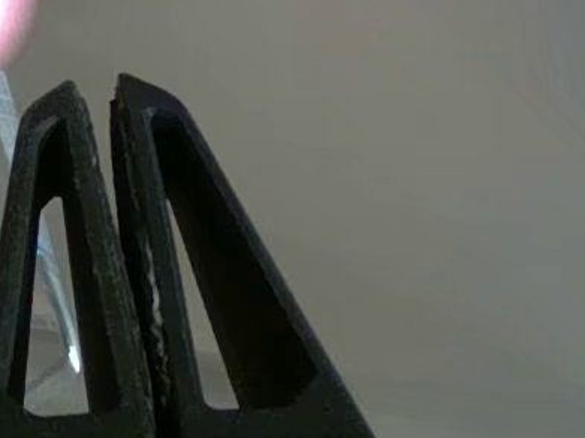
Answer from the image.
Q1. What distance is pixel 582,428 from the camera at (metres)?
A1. about 0.434 m

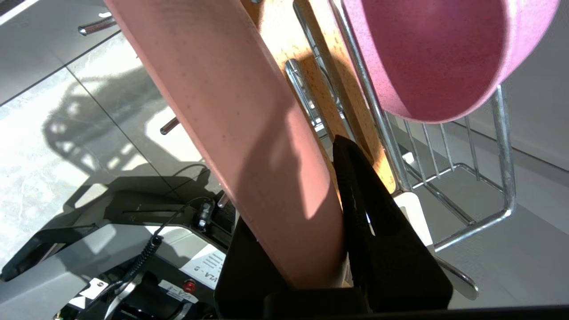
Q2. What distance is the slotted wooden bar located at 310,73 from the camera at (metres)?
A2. about 0.166 m

